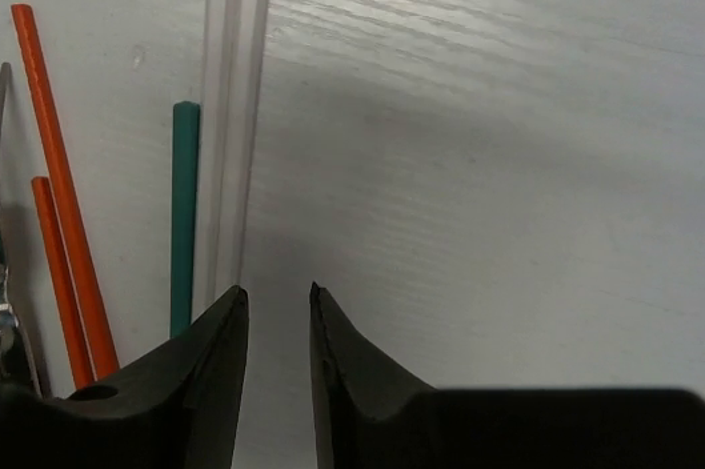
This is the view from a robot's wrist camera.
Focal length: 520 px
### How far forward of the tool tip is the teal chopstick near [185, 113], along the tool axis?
3.9 cm

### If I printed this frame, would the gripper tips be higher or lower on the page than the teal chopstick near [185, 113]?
lower

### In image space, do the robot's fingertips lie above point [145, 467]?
yes

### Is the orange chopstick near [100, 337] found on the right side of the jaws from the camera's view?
no

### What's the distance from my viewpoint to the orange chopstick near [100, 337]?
16.9 cm

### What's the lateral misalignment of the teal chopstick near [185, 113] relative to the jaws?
left by 2.6 cm

